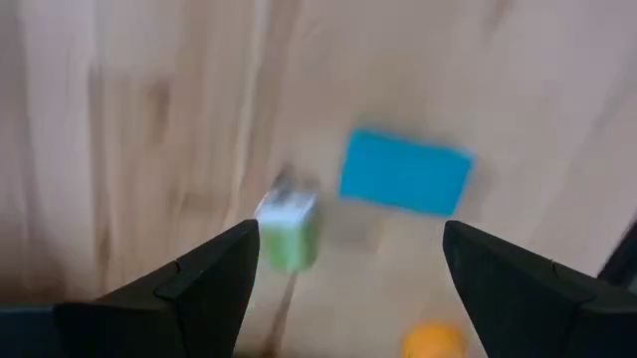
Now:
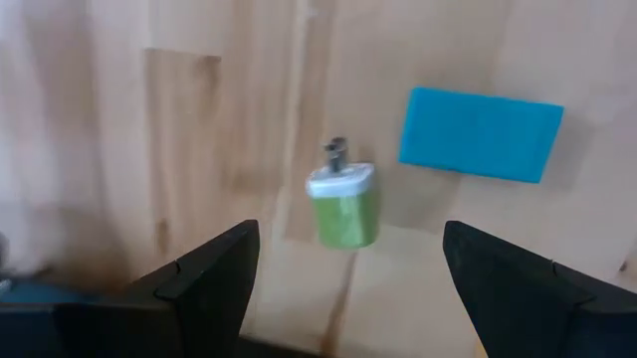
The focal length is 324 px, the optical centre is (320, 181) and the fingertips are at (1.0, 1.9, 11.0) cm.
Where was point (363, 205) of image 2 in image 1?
[307, 231]
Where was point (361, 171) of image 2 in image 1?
[306, 201]
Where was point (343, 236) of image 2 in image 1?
[290, 258]
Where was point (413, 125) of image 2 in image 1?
[351, 167]
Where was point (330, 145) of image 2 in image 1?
[279, 175]
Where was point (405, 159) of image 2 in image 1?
[345, 192]
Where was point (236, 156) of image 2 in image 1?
[185, 179]
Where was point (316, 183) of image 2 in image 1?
[266, 209]
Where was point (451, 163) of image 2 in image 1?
[383, 197]
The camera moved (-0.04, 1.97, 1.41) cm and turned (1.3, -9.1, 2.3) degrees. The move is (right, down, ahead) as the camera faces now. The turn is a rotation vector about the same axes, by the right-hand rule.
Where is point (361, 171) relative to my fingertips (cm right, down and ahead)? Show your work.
In image 1: (306, 201)
Lens distortion: small
Without the rotation = (306, 201) rotated by (-1.3, 9.1, -2.3) degrees = (359, 208)
Disparity in y = 208 - 171 = 37 px
Pixels from centre = 208 - 181 = 27 px
Depth = (focal length × move down - pixels from centre × move ahead) / disparity = (324 × 1.97 - 27 × 1.41) / 37 = (638.28 - 38.07) / 37 = 600.21 / 37 = 16.2 cm
Right of the camera = (x - centre x) × depth / focal length = (361 - 320) × 16.2 / 324 = 2.0 cm
Down from the camera = (y - centre y) × depth / focal length = (171 - 181) × 16.2 / 324 = -0.5 cm
Offset = (right, down, depth) - fingertips = (2.0, -0.5, 16.2) - (1.0, 1.9, 11.0) = (1.0, -2.4, 5.2) cm
Would the fingertips close on that exact spot? no
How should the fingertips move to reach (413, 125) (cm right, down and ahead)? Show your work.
In image 1: (351, 167)
Lens distortion: small
Without the rotation = (351, 167) rotated by (-1.3, 9.1, -2.3) degrees = (404, 172)
Disparity in y = 172 - 125 = 47 px
Pixels from centre = 172 - 181 = -9 px
Depth = (focal length × move down - pixels from centre × move ahead) / disparity = (324 × 1.97 - (-9) × 1.41) / 47 = (638.28 - (-12.69)) / 47 = 650.97 / 47 = 13.9 cm
Right of the camera = (x - centre x) × depth / focal length = (413 - 320) × 13.9 / 324 = 4.0 cm
Down from the camera = (y - centre y) × depth / focal length = (125 - 181) × 13.9 / 324 = -2.4 cm
Offset = (right, down, depth) - fingertips = (4.0, -2.4, 13.9) - (1.0, 1.9, 11.0) = (3.0, -4.3, 2.9) cm
Would the fingertips close on that exact spot? no
